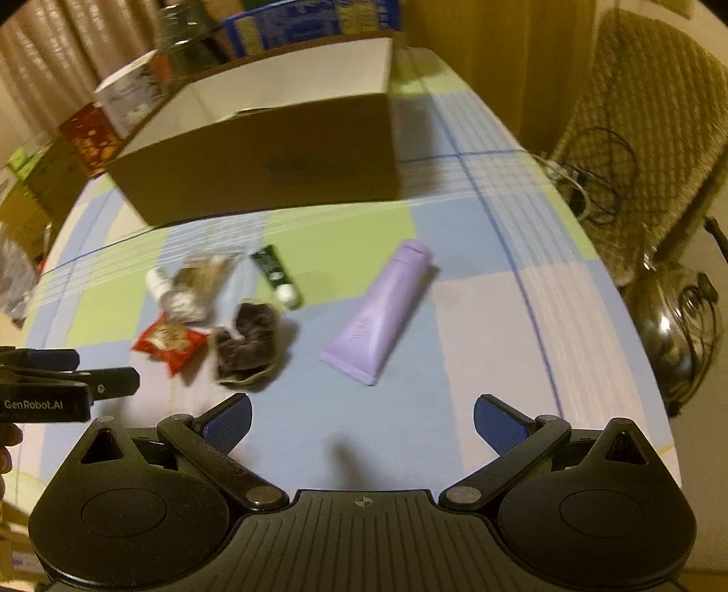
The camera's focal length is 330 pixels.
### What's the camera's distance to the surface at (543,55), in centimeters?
56.8 cm

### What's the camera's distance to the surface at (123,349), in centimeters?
28.6 cm

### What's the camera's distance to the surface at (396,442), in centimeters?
20.8 cm

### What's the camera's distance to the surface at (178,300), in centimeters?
26.9 cm

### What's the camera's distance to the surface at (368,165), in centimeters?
28.8 cm

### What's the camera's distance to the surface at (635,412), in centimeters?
17.9 cm

